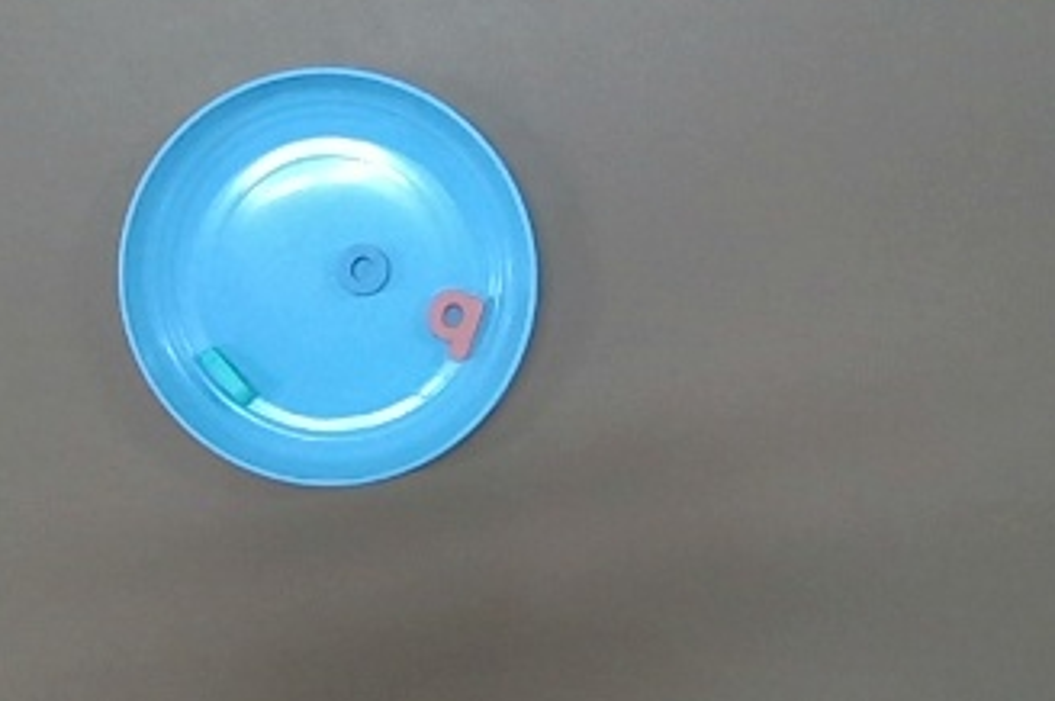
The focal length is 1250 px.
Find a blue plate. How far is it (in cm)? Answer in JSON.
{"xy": [329, 278], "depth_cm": 60.3}
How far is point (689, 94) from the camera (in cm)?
59.7
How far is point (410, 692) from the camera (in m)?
0.628
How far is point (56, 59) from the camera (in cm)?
60.1
